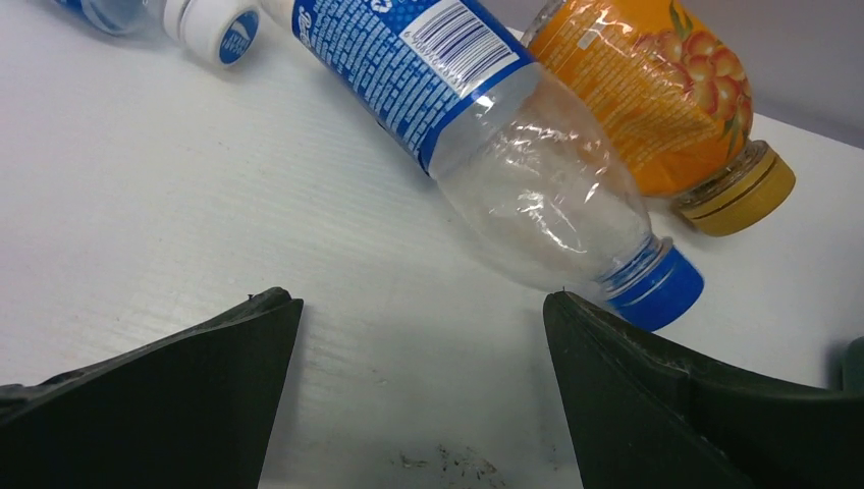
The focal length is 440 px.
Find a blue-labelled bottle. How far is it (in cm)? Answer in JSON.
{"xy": [496, 127], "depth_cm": 13.7}
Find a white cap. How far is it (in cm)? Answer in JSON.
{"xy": [211, 25], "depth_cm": 16.9}
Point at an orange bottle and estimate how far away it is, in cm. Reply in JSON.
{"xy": [655, 75], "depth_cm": 15.3}
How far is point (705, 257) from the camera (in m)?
0.198
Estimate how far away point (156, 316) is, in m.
0.153
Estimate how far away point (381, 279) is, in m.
0.171
